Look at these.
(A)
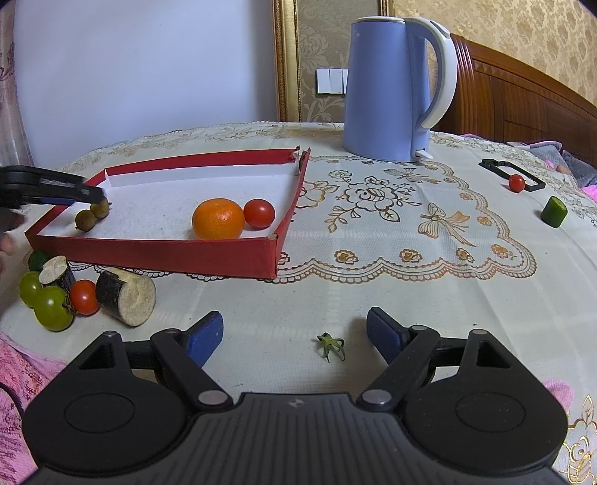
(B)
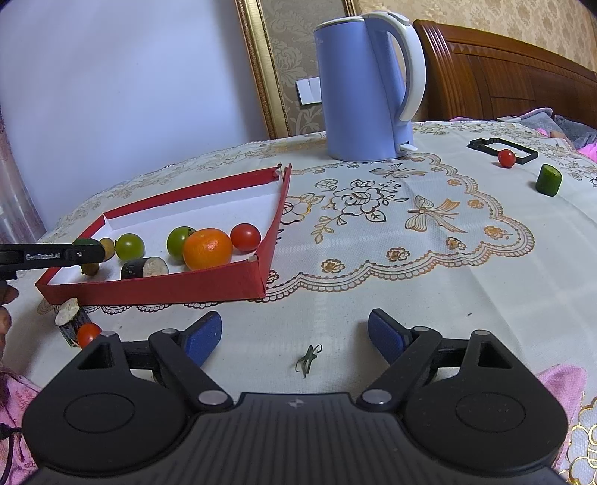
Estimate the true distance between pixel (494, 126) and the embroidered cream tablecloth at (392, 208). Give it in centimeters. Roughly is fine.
~52 cm.
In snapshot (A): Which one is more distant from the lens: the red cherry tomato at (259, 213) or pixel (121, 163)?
Pixel (121, 163).
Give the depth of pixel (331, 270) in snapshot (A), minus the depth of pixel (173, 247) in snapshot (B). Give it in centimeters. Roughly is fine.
-5 cm.
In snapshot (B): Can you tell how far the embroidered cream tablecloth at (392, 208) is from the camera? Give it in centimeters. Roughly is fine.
~27 cm.
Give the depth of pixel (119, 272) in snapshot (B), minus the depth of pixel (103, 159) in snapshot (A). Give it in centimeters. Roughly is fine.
-26 cm.
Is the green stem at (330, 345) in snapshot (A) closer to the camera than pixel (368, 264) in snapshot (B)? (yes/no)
Yes.
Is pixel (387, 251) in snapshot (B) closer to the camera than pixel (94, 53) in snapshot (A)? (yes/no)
Yes.
